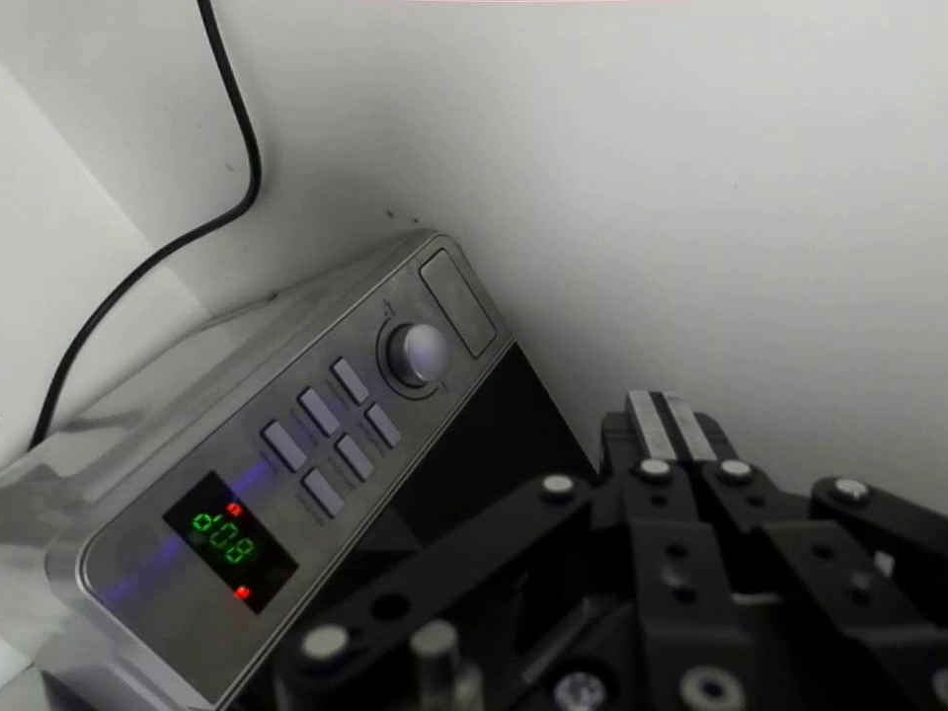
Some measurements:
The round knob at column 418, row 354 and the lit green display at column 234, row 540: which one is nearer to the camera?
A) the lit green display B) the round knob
A) the lit green display
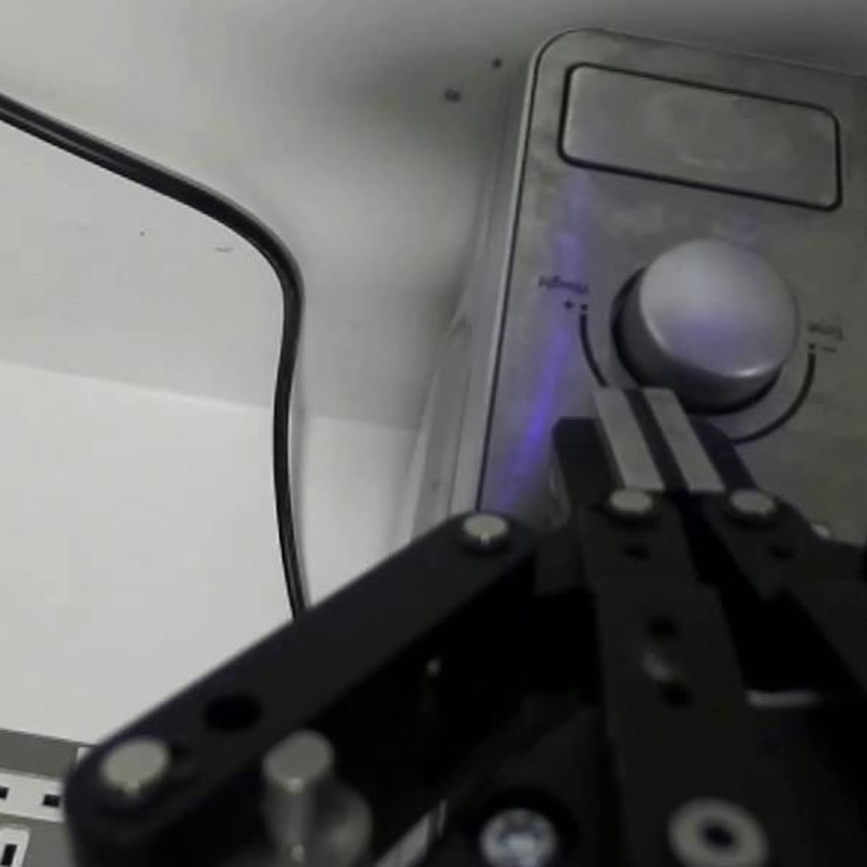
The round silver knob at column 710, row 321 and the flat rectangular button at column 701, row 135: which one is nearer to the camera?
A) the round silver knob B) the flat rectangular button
A) the round silver knob
